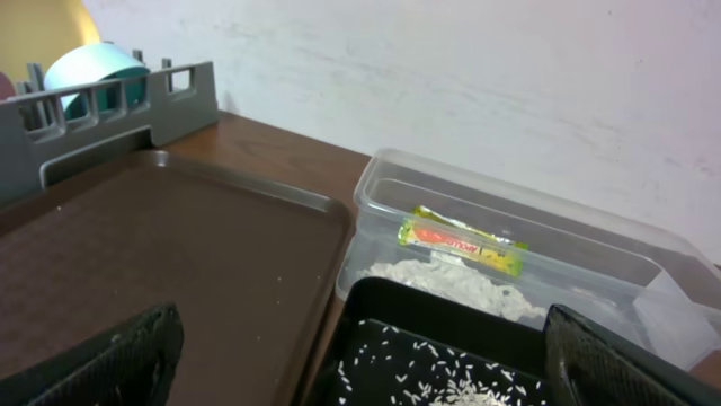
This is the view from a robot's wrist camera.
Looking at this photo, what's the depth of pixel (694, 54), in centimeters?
46.1 cm.
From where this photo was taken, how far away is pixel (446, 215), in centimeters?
40.1 cm.
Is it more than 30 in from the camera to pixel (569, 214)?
No.
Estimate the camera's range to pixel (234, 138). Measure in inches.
22.9 in.
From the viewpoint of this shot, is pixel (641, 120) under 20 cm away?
No.
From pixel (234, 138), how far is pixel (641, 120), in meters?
0.596 m.
